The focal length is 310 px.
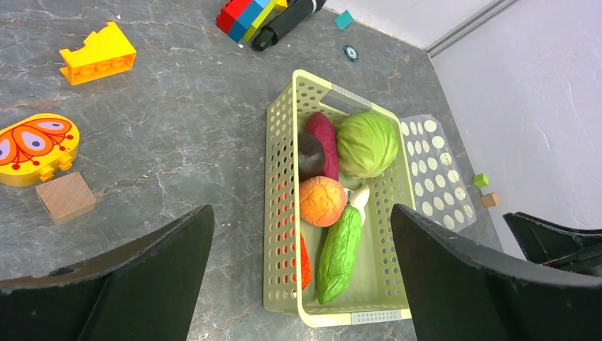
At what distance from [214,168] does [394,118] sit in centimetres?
29.0

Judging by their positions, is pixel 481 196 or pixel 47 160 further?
pixel 481 196

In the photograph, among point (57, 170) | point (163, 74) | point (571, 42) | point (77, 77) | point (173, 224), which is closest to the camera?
point (173, 224)

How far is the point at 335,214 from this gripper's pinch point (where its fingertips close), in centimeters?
23.6

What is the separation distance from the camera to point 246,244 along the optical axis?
0.357 m

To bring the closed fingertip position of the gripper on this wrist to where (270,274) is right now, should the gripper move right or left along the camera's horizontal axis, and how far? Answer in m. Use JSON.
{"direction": "left", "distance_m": 0.036}

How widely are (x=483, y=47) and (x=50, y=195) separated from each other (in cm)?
95.5

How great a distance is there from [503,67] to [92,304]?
95.0 centimetres

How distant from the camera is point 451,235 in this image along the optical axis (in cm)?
10.0

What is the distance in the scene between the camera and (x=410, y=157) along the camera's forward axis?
63.6cm

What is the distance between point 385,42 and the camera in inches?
29.35

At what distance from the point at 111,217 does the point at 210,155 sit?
12.2 cm

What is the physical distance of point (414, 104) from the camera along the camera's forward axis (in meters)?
0.729

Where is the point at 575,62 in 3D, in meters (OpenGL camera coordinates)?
(0.596, 0.241, -0.672)

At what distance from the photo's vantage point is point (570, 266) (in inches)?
15.73

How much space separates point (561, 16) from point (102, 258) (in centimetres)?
95.4

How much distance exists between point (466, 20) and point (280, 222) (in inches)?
32.15

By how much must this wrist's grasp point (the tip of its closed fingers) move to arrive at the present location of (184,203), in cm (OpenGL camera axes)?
(-12.8, -1.6, -18.0)

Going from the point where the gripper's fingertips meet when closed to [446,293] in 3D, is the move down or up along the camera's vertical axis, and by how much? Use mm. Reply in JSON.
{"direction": "down", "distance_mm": 18}

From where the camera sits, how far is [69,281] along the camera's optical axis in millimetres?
59

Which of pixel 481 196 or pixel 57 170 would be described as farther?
pixel 481 196

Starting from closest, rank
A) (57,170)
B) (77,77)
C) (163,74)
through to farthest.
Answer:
(57,170) → (77,77) → (163,74)

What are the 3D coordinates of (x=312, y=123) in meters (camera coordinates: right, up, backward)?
(0.009, 0.067, -0.437)

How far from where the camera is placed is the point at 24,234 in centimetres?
24.5

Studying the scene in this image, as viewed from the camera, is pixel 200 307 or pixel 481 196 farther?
pixel 481 196

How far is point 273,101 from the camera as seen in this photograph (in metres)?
0.457

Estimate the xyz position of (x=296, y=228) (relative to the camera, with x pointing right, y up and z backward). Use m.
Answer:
(-0.009, -0.056, -0.303)
